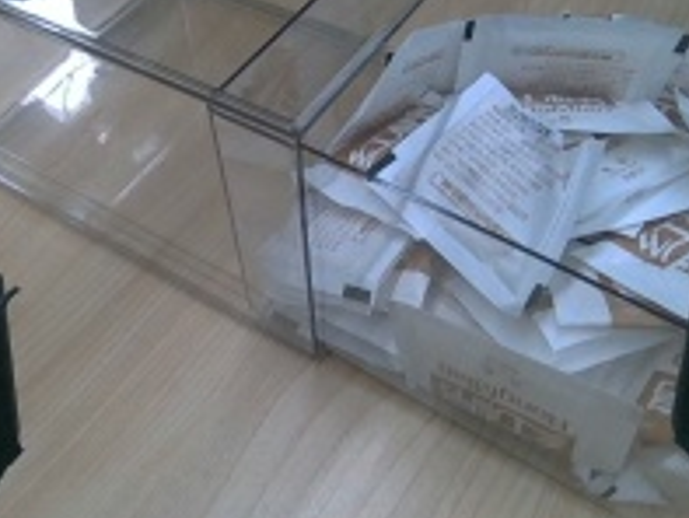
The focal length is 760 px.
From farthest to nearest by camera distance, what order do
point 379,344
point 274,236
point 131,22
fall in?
point 131,22 → point 379,344 → point 274,236

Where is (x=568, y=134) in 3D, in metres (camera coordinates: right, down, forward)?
(0.066, -0.037, 0.235)

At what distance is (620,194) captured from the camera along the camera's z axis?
0.224 metres

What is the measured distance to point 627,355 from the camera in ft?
0.644

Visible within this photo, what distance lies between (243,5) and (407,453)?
9.44 inches

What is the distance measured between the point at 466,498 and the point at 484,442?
20mm

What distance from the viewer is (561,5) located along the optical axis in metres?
0.285

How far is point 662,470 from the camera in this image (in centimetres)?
20.9

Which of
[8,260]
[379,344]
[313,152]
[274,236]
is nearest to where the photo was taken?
[313,152]

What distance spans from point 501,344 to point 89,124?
5.28 inches

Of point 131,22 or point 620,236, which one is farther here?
point 131,22

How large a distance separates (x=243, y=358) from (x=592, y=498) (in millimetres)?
118

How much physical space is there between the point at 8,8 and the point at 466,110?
0.444ft

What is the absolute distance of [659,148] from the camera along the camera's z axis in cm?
23.8

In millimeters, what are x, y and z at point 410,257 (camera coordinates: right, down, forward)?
(18, 0, 222)

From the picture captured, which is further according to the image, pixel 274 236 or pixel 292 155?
pixel 274 236

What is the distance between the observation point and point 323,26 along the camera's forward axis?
0.205 m

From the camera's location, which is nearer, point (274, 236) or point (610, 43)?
point (274, 236)

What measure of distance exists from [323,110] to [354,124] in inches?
2.97

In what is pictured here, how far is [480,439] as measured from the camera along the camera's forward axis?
0.807 feet

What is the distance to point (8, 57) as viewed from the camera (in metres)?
0.220

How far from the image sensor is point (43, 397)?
9.90 inches

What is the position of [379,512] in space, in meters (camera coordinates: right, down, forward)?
(0.010, 0.077, 0.232)
